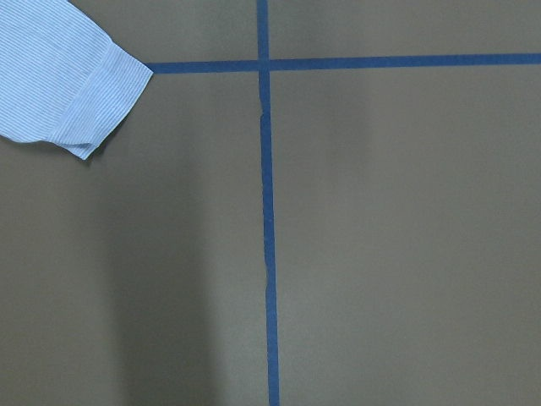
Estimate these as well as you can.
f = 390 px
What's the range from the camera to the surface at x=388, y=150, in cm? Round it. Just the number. 36
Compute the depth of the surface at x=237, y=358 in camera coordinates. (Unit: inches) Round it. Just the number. 14
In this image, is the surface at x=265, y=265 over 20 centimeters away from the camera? yep
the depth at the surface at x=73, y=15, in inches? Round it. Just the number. 14
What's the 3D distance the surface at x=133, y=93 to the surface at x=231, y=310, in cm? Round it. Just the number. 22
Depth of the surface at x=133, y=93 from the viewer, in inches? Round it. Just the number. 14
